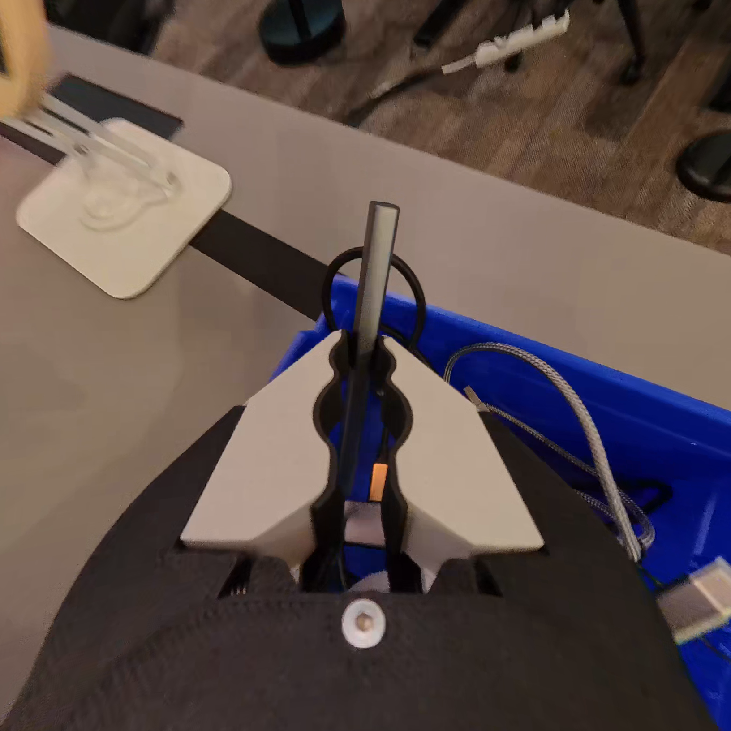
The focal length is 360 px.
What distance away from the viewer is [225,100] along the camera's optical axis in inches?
16.43

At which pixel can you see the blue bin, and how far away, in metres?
(631, 420), 0.163 metres

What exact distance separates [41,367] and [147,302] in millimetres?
117

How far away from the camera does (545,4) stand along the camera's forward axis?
1416 millimetres

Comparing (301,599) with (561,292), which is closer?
(301,599)

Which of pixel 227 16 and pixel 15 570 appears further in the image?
pixel 227 16

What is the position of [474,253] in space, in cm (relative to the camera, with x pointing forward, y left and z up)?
(29.3, -8.8, 8.9)

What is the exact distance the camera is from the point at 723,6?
1.257m

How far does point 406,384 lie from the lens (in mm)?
104

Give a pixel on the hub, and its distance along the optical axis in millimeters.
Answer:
(375, 281), 120 millimeters

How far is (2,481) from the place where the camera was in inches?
11.91

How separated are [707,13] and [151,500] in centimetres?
207.5

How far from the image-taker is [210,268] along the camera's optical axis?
33.8 cm

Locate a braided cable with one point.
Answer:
(585,425)

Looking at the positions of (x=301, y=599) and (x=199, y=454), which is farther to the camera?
(x=199, y=454)

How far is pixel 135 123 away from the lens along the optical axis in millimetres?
434

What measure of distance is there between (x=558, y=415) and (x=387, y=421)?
12.6cm

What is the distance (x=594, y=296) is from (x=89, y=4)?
1.558 meters

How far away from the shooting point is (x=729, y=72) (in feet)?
3.806

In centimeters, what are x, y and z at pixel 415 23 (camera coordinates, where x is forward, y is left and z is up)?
(152.2, -20.5, 139.6)
